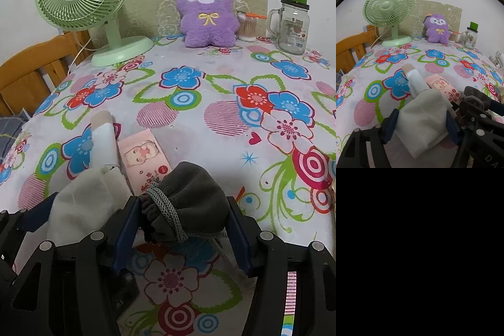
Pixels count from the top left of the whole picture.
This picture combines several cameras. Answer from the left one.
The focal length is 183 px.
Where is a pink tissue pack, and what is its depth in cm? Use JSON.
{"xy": [144, 159], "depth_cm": 17.1}
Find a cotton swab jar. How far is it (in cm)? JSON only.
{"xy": [248, 26], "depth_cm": 35.2}
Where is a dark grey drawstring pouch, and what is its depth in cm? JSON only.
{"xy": [189, 203], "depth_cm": 10.8}
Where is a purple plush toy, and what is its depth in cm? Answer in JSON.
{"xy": [206, 14], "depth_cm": 31.0}
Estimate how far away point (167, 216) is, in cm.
9.9
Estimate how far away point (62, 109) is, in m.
0.274
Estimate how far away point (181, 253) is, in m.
0.124
